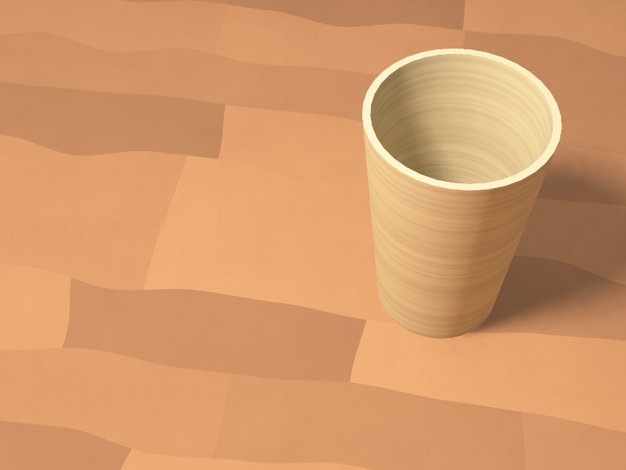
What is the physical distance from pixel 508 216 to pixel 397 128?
0.065m

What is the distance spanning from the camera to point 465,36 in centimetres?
63.5

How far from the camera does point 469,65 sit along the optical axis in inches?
18.48

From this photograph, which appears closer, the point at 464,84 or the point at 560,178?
the point at 464,84

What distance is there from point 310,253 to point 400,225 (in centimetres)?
9.4

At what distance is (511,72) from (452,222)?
6.8cm

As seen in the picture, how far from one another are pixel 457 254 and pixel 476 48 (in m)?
0.204

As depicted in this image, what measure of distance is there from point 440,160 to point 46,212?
0.185 metres

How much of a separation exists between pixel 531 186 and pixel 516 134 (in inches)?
1.80

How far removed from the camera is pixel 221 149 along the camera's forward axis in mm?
582

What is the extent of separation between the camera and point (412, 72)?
467mm

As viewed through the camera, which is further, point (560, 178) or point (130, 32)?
point (130, 32)

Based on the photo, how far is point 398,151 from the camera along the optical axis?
49.1cm

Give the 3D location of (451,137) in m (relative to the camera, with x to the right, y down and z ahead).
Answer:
(0.057, -0.040, 0.496)

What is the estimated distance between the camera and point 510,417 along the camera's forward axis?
488mm

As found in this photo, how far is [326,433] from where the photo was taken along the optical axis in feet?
1.583

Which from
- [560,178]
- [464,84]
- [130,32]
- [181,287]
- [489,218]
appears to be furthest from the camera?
[130,32]

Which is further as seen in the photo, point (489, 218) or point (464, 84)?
point (464, 84)

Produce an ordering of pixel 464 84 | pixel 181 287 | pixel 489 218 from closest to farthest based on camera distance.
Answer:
1. pixel 489 218
2. pixel 464 84
3. pixel 181 287

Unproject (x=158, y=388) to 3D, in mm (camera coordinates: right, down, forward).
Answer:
(-64, 63, 496)

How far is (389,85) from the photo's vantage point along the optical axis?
46.2 centimetres

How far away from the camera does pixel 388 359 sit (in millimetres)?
505

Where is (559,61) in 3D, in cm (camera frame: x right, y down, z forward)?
(12.8, -9.0, 62.3)
